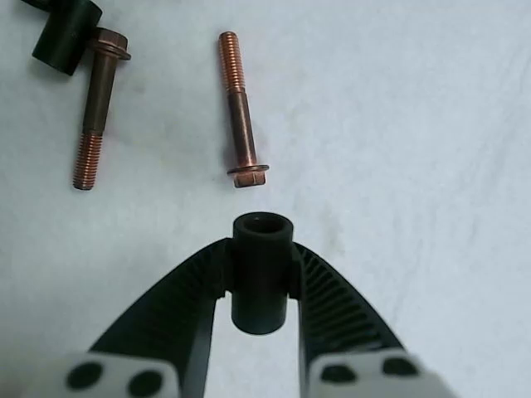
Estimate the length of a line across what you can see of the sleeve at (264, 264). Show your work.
Physical size ≈ 4.5 cm
Edges: (264, 212), (264, 334)
Size in the image = 334 − 212 = 122 px
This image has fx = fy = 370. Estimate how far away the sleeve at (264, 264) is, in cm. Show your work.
Distance = focal length × physical size ÷ size in the image = 370 × 4.5 ÷ 122 = 13.6 cm
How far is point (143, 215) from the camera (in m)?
0.189
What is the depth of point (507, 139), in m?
0.201
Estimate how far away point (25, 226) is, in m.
0.185
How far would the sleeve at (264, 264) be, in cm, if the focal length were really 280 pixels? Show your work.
Distance = focal length × physical size ÷ size in the image = 280 × 4.5 ÷ 122 = 10.3 cm
